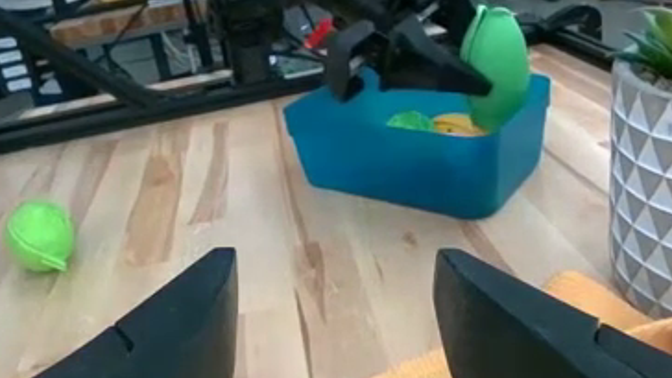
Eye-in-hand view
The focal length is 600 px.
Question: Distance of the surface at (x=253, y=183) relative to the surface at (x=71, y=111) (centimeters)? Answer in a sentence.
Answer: My estimate is 36.8 cm.

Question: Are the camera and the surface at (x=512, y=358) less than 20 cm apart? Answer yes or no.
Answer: yes

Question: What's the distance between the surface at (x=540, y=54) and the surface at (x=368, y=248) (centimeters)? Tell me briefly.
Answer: approx 43.6 cm

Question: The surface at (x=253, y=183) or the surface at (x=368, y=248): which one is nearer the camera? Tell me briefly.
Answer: The surface at (x=368, y=248), it seems.

